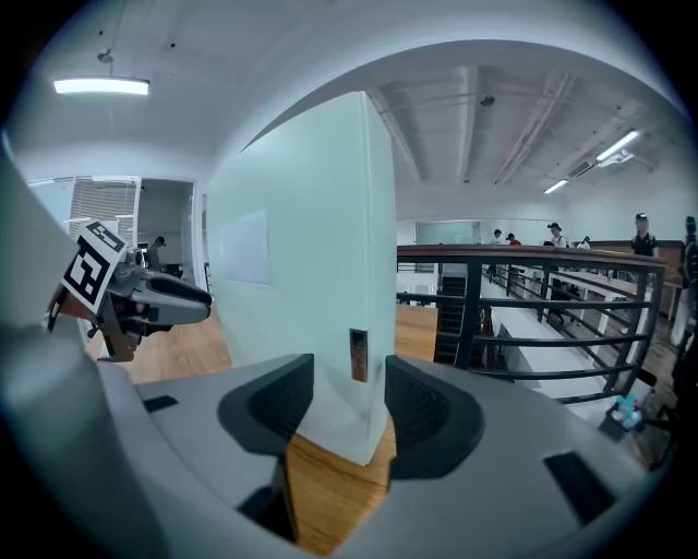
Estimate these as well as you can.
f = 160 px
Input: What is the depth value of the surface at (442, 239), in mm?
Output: About 6612 mm
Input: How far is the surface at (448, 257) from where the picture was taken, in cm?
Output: About 62.9 cm
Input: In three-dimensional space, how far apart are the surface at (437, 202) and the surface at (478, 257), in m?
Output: About 6.553 m
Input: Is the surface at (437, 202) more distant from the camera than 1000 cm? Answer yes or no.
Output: No
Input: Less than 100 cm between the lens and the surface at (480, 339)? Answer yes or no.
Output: Yes
